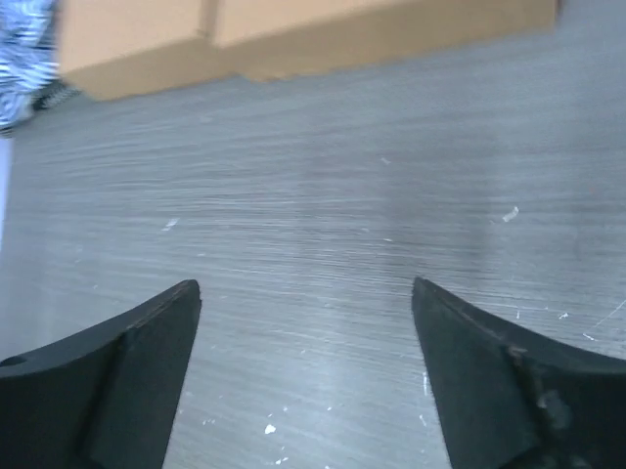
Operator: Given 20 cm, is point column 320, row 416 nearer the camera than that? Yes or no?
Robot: No.
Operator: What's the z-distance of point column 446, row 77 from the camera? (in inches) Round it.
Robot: Roughly 11 in.
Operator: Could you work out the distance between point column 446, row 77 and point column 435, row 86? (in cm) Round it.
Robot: Around 1 cm, point to point.
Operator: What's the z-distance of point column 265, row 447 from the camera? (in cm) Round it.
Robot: The camera is 35 cm from point column 265, row 447.
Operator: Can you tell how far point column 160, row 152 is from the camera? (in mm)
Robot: 452 mm from the camera.
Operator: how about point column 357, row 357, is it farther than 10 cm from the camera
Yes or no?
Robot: Yes.
